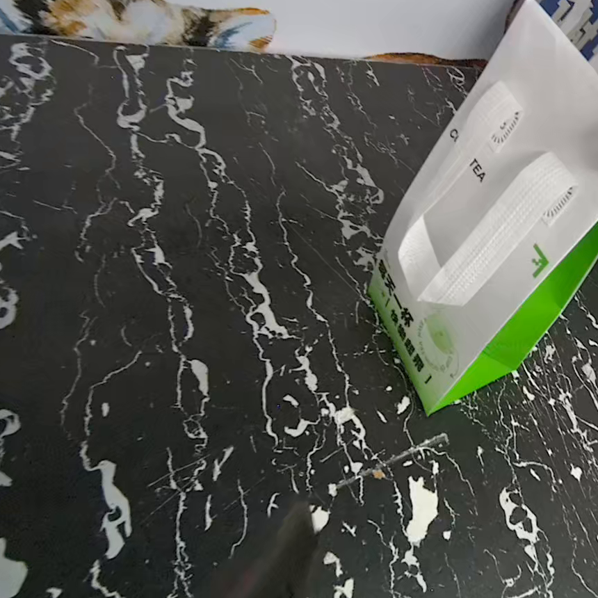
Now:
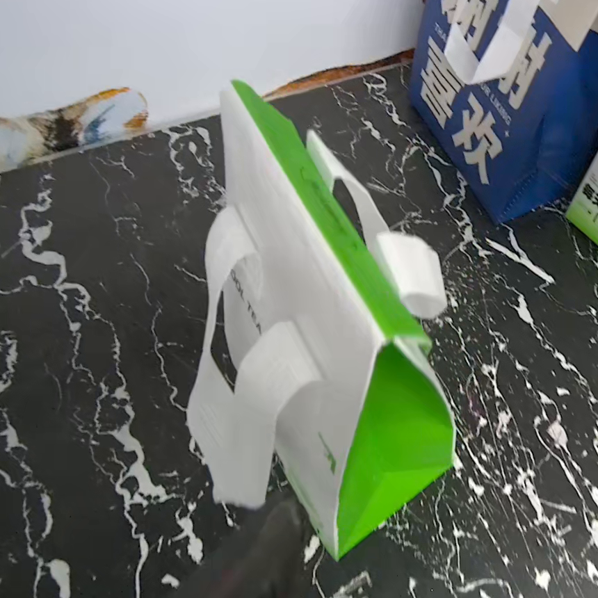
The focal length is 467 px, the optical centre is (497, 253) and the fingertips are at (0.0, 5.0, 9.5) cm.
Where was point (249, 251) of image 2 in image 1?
[521, 110]
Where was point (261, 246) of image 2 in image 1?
[527, 110]
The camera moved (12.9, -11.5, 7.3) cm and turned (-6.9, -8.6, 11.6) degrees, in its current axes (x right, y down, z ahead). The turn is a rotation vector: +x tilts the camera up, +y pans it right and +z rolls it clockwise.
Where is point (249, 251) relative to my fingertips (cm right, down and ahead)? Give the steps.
Match in image 1: (521, 110)
Lens distortion: small
Without the rotation = (521, 110) rotated by (6.9, 8.6, -11.6) degrees = (557, 34)
Disparity in x = 557 − 249 = 308 px
Pixels from centre = 557 − 497 = 60 px
Depth = (focal length × move right − pixels from centre × move ahead) ÷ disparity = (467 × 12.9 − 60 × 7.3) ÷ 308 = (6024.3 − 438) ÷ 308 = 5586.3 ÷ 308 = 18.1 cm
Right of the camera = (x − centre x) × depth ÷ focal length = (249 − 497) × 18.1 ÷ 467 = -9.6 cm
Down from the camera = (y − centre y) × depth ÷ focal length = (251 − 253) × 18.1 ÷ 467 = -0.1 cm
Offset = (right, down, depth) − fingertips = (-9.6, -0.1, 18.1) − (0.0, 5.0, 9.5) = (-9.6, -5.1, 8.6) cm
Between the fingers? no
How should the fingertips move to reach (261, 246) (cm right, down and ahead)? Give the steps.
Match in image 1: (527, 110)
Lens distortion: small
Without the rotation = (527, 110) rotated by (6.9, 8.6, -11.6) degrees = (564, 32)
Disparity in x = 564 − 261 = 303 px
Pixels from centre = 564 − 497 = 67 px
Depth = (focal length × move right − pixels from centre × move ahead) ÷ disparity = (467 × 12.9 − 67 × 7.3) ÷ 303 = (6024.3 − 489.1) ÷ 303 = 5535.2 ÷ 303 = 18.3 cm
Right of the camera = (x − centre x) × depth ÷ focal length = (261 − 497) × 18.3 ÷ 467 = -9.2 cm
Down from the camera = (y − centre y) × depth ÷ focal length = (246 − 253) × 18.3 ÷ 467 = -0.3 cm
Offset = (right, down, depth) − fingertips = (-9.2, -0.3, 18.3) − (0.0, 5.0, 9.5) = (-9.2, -5.3, 8.8) cm
Between the fingers? no
